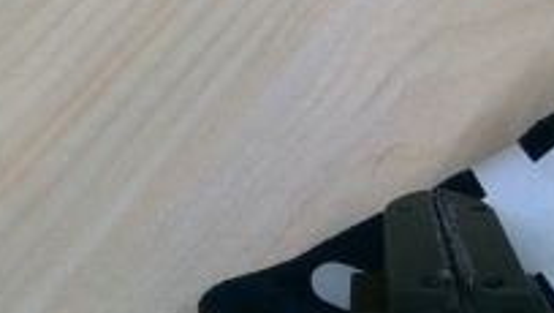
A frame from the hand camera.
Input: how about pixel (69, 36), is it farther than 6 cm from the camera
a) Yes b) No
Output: a
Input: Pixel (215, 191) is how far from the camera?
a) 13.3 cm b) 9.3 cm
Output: a
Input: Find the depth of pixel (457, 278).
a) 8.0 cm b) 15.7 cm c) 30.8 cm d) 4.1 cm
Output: a
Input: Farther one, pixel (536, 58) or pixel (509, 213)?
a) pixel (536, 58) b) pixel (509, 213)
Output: a
